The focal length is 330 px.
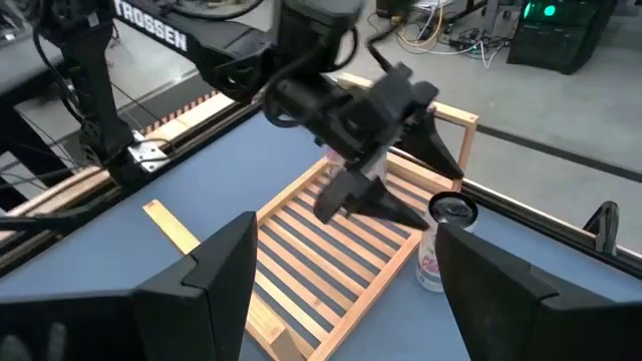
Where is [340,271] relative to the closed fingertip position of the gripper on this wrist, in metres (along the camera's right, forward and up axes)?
(0.011, 0.391, -0.119)

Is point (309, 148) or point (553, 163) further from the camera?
point (553, 163)

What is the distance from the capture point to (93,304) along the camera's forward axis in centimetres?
3.4

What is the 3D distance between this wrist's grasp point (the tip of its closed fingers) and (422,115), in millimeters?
258

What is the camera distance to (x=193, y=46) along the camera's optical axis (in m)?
0.341

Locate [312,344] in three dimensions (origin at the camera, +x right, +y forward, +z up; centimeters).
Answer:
(-1.8, 43.2, -21.7)

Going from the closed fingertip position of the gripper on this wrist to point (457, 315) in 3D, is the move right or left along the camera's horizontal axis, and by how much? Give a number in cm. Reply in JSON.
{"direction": "right", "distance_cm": 2.7}

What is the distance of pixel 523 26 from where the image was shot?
7.403 ft

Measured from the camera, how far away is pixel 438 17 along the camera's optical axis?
112.47 inches

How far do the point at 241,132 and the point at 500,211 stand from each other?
57.4 cm

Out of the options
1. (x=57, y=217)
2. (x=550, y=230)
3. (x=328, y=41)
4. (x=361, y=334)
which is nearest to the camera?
(x=328, y=41)

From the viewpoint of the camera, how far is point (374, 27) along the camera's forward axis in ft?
10.357

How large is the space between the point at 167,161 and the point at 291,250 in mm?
373

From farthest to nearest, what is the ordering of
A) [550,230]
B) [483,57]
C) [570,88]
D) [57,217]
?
[483,57] > [570,88] > [57,217] > [550,230]

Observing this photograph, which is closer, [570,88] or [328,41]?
[328,41]

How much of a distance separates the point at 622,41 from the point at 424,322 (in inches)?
124.03

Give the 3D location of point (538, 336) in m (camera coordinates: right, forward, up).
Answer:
(0.043, 0.065, -0.031)

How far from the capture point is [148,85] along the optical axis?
2.806 m

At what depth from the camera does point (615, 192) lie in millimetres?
1514

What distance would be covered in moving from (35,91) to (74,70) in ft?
1.919

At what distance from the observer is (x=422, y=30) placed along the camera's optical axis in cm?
291.6

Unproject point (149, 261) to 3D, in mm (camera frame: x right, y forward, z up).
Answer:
(-301, 550, -135)

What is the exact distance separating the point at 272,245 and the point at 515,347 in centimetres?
50.0

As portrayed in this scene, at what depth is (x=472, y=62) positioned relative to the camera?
2.483 m

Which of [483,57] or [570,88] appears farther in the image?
[483,57]

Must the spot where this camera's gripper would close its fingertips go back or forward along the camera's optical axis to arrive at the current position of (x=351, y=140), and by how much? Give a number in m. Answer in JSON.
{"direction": "forward", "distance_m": 0.211}

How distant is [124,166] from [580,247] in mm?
812
